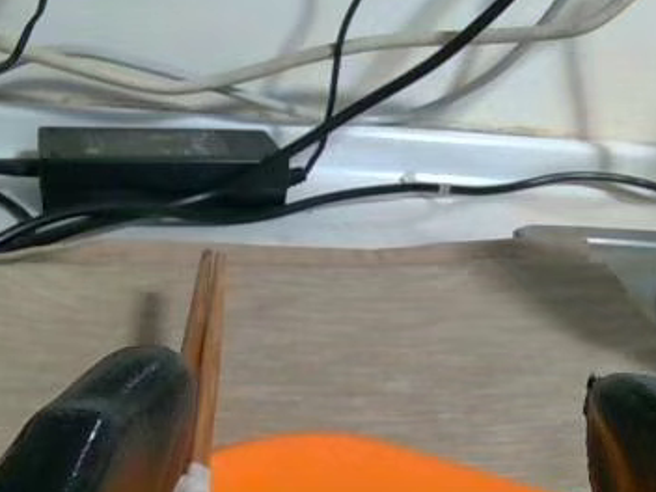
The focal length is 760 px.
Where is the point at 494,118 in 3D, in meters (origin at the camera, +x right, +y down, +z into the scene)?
(0.112, -0.085, 0.517)

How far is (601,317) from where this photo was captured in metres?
0.360

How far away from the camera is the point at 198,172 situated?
41.9 cm

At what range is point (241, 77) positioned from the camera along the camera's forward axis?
1.449 ft

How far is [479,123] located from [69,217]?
277mm

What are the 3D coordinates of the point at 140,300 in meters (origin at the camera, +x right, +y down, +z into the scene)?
(-0.078, 0.023, 0.314)

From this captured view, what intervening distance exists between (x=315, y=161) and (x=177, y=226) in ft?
0.378

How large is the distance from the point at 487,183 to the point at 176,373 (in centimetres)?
44.1

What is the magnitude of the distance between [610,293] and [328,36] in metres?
0.220

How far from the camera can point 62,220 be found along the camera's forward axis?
0.371 metres

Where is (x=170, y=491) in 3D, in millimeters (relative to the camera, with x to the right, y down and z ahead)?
(-20, 31, 93)

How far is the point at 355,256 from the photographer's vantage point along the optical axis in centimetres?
39.3

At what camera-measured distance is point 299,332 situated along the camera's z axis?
319mm

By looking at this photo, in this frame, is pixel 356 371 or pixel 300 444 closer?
pixel 300 444

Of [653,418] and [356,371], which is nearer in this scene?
[653,418]

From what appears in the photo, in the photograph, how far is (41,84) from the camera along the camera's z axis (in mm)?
437

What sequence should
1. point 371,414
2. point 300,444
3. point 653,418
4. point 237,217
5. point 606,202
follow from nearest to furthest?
point 653,418
point 300,444
point 371,414
point 237,217
point 606,202

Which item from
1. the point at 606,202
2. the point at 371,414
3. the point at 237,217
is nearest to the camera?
the point at 371,414

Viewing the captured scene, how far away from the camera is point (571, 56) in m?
0.508

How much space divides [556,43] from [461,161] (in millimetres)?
95

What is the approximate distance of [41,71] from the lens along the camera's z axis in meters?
0.435

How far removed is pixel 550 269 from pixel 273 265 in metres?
0.147
